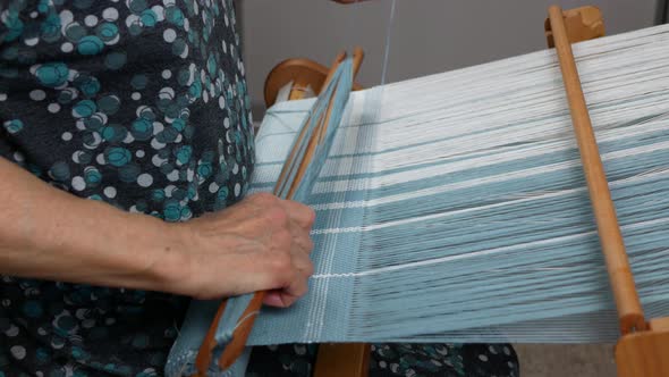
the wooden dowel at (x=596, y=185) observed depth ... 3.6 ft
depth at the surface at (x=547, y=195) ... 3.9 ft
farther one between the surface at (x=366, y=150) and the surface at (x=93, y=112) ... the surface at (x=366, y=150)
